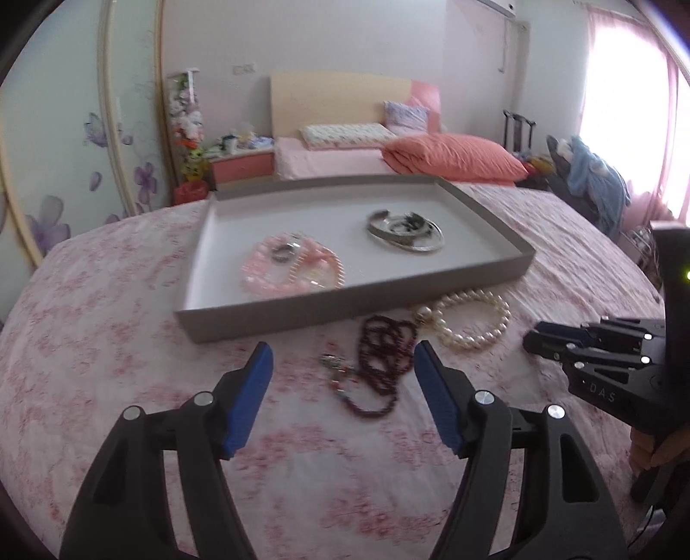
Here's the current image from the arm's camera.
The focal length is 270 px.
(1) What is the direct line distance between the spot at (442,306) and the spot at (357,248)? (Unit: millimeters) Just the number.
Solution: 104
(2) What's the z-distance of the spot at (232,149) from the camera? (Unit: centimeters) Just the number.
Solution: 160.3
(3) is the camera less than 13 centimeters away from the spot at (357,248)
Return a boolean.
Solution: false
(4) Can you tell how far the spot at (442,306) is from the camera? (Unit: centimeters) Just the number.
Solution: 20.2
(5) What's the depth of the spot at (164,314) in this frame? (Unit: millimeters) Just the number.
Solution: 187
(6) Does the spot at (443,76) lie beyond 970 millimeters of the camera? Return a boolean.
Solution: true
